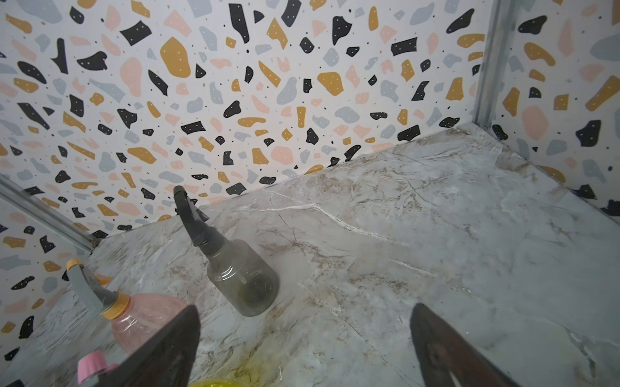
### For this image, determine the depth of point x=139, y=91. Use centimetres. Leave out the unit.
46.7

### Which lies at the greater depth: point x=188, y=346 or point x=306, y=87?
point x=306, y=87

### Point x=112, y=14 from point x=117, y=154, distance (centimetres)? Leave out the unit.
29.1

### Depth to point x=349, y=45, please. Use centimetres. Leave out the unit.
44.0

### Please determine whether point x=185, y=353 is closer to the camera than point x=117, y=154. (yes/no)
Yes

